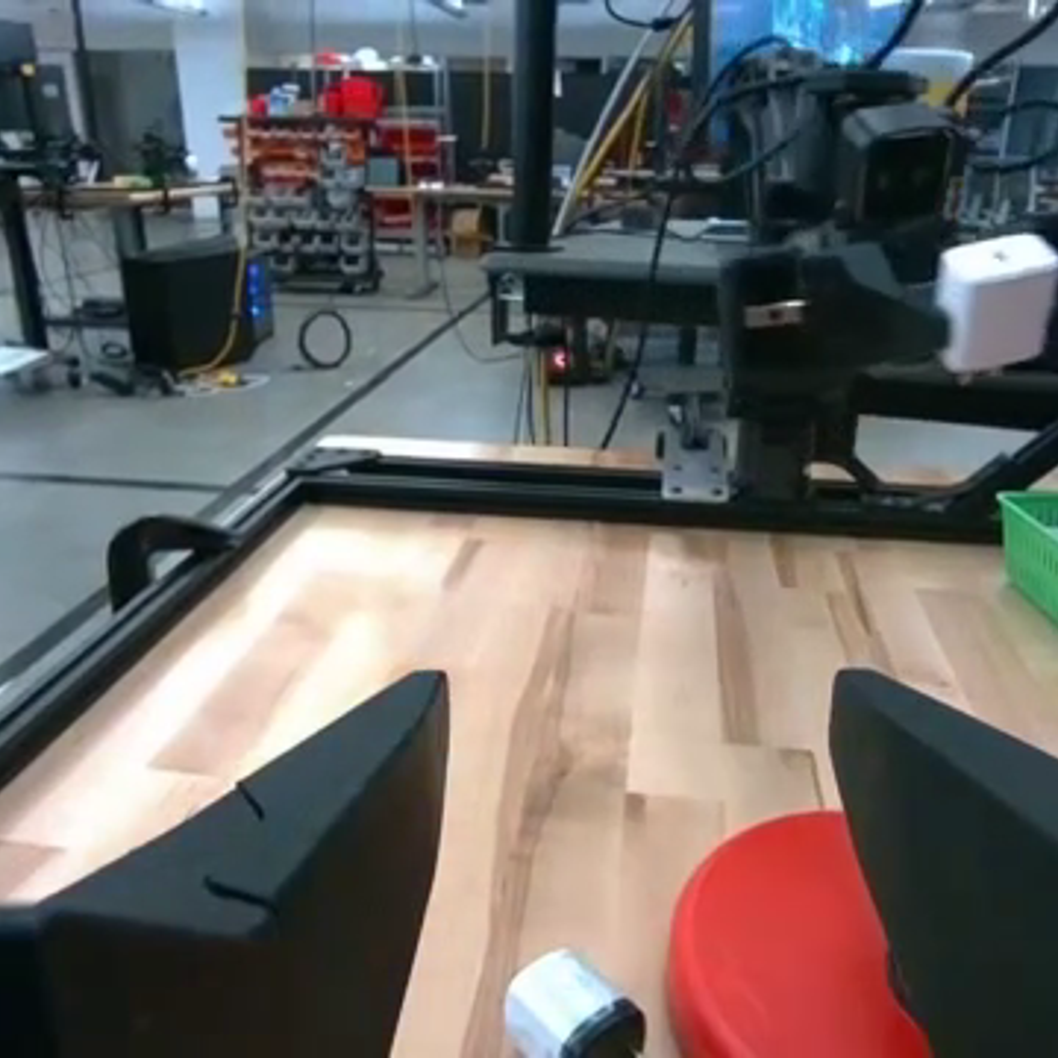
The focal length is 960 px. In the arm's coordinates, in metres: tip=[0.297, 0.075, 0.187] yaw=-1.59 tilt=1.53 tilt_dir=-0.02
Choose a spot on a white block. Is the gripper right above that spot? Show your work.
White block: pixel (1000, 274)
Where the gripper would land: below the picture
Error right in the picture ≈ 0.156 m
Error up in the picture ≈ 0.280 m
Picture right, in the arm's axes = (cos(yaw), sin(yaw)) = (cos(-1.59), sin(-1.59)) = (-0.019, -1.000)
Picture up, in the arm's axes = (-sin(yaw), cos(yaw)) = (1.000, -0.019)
Move = error right × picture right + error up × picture up = 0.156 × (-0.019, -1.000) + 0.280 × (1.000, -0.019) = (0.277, -0.161) m
Target = tip + move = (0.297, 0.075) + (0.277, -0.161) = (0.574, -0.086) m
Length of the move = √(0.277² + (-0.161)²) = 0.320 m
Lined up (within 0.02 m)? 0.320 ≥ 0.02, so no
